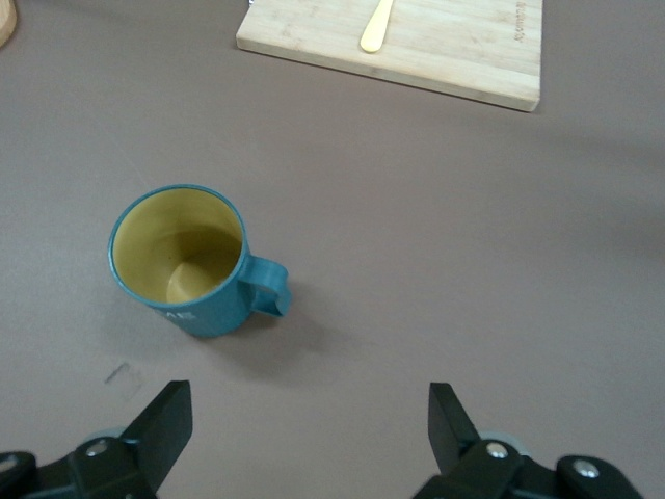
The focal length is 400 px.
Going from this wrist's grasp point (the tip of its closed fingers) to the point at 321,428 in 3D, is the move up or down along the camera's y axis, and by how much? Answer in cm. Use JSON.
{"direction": "down", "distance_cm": 6.6}

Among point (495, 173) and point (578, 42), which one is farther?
point (578, 42)

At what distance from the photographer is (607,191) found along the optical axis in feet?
1.295

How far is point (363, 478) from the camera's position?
0.928 ft

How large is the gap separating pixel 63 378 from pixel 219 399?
118 mm

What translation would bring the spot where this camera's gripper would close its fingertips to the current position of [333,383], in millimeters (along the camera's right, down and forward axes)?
(8, 37, 144)

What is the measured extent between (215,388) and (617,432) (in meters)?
0.307

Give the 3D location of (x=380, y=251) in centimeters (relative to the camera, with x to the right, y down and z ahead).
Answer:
(4.0, -0.3, 35.6)

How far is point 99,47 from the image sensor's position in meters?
0.434

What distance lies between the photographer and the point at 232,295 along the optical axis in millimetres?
257

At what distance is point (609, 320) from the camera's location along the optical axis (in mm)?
341

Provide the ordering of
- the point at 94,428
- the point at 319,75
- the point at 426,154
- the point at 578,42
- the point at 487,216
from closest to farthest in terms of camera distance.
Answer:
the point at 94,428 → the point at 487,216 → the point at 426,154 → the point at 319,75 → the point at 578,42

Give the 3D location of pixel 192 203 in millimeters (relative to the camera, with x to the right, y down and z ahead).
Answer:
(-98, -35, 276)

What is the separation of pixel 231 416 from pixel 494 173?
1.060 feet

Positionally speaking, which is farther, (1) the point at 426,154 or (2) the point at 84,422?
(1) the point at 426,154

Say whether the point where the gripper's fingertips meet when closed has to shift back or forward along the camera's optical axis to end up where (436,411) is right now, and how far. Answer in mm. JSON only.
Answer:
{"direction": "back", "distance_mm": 28}

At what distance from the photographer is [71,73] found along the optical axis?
0.417 m

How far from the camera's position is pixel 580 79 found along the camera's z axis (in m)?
0.455

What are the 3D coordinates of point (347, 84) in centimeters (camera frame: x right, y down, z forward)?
(1.3, -18.2, 43.2)

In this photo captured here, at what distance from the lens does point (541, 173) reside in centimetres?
40.0

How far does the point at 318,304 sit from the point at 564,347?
0.675ft

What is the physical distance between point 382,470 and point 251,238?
21.0cm

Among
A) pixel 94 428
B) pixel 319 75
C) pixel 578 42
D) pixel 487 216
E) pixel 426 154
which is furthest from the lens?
pixel 578 42

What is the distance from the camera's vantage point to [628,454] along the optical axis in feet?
0.980

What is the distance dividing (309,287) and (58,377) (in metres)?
0.200

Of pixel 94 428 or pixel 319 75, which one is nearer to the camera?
pixel 94 428

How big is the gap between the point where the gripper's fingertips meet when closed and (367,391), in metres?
0.153
